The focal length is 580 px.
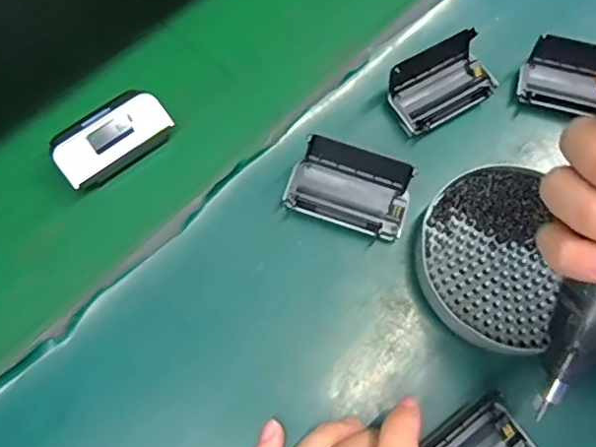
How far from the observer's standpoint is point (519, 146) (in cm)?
39.5

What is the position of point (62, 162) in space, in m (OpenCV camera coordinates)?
(-0.147, -0.039, 0.364)

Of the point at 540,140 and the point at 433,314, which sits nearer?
the point at 433,314

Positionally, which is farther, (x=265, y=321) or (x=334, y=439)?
(x=265, y=321)

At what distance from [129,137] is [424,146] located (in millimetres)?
199

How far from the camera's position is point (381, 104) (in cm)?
40.8

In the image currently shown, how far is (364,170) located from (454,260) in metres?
0.078

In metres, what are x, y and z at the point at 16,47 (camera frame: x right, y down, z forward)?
(-0.396, -0.249, 0.815)

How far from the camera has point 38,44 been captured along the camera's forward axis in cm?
82.9

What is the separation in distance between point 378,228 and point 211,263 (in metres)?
0.106

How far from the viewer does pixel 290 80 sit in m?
0.940

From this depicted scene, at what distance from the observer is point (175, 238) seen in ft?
1.169

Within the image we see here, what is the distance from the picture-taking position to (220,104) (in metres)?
0.887

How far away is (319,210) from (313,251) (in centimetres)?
2.7

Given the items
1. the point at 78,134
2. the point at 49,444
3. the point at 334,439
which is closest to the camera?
the point at 334,439

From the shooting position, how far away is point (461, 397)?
33.9cm

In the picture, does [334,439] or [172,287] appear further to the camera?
[172,287]

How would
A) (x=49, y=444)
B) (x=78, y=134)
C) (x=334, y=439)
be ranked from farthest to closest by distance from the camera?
(x=78, y=134) → (x=49, y=444) → (x=334, y=439)

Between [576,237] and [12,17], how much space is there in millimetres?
820

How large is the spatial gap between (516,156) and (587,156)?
0.162 meters

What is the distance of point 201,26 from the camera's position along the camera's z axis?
0.883m

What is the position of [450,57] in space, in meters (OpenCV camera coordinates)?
(0.108, -0.117, 0.406)

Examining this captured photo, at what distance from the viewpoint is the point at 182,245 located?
0.357 meters
